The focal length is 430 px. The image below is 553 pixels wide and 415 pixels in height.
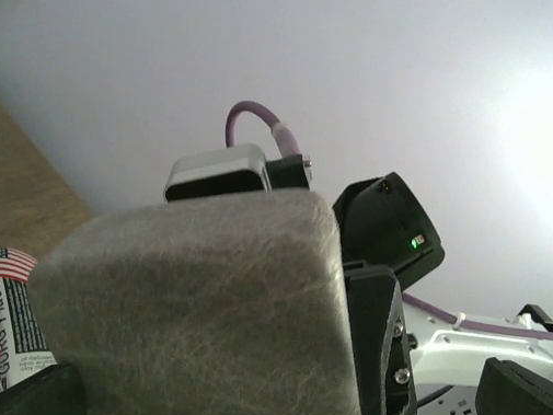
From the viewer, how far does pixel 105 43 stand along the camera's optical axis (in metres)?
0.660

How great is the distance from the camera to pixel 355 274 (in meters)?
0.184

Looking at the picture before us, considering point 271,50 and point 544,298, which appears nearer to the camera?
point 271,50

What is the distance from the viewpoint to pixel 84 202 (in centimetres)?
71.0

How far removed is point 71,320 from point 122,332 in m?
0.011

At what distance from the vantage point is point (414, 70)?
2.141ft

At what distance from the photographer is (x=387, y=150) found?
67.9cm

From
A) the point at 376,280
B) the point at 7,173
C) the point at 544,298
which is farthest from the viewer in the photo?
the point at 544,298

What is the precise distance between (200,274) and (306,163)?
117 millimetres

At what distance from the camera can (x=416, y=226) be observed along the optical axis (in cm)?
26.2

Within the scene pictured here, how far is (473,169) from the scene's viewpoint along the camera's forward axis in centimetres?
67.8

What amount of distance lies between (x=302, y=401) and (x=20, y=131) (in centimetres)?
69.1

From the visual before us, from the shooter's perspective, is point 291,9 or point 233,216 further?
point 291,9

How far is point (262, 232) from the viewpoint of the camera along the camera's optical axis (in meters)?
0.078

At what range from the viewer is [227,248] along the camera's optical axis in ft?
0.253

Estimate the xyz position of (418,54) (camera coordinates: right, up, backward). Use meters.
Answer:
(0.212, 0.228, -0.648)

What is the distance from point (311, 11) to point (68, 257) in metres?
0.637

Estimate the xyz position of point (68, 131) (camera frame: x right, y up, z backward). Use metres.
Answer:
(-0.331, 0.120, -0.688)

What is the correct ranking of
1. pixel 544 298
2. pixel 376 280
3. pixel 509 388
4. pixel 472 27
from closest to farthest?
pixel 509 388, pixel 376 280, pixel 472 27, pixel 544 298

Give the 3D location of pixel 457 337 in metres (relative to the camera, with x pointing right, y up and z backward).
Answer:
(0.148, -0.107, -0.343)

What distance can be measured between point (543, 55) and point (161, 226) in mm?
724

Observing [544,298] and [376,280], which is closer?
[376,280]
